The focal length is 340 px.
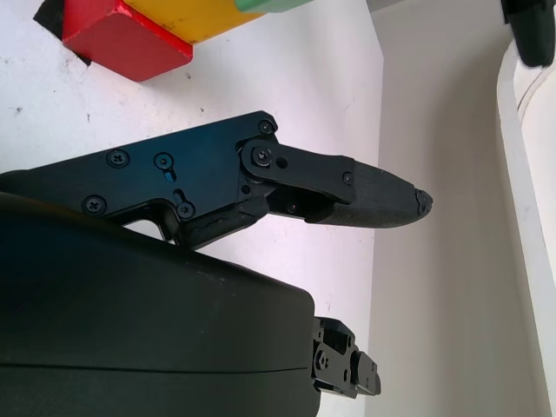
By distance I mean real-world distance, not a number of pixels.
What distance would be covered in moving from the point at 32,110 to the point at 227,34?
18.9 centimetres

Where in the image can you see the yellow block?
(205, 13)

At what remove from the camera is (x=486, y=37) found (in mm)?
983

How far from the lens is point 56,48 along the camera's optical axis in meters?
0.171

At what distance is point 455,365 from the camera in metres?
0.691

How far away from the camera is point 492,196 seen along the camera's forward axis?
2.618ft

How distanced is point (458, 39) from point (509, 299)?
776 mm

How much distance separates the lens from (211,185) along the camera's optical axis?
8.5cm

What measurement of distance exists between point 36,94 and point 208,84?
0.133m

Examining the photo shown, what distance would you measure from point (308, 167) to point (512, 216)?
680mm

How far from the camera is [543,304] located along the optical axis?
530 millimetres

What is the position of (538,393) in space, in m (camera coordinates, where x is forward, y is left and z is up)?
(0.535, -0.399, -0.290)

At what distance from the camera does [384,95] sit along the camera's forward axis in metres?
1.056

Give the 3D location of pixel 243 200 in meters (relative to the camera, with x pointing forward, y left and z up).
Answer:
(0.088, 0.011, 0.002)

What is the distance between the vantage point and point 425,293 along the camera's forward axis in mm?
778

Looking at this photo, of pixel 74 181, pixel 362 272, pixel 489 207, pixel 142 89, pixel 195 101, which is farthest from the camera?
pixel 489 207

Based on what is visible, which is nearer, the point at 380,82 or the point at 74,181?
the point at 74,181

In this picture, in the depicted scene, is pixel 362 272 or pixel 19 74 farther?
pixel 362 272

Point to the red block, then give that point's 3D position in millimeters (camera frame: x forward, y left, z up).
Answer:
[121,35], at (168, 81, 86)
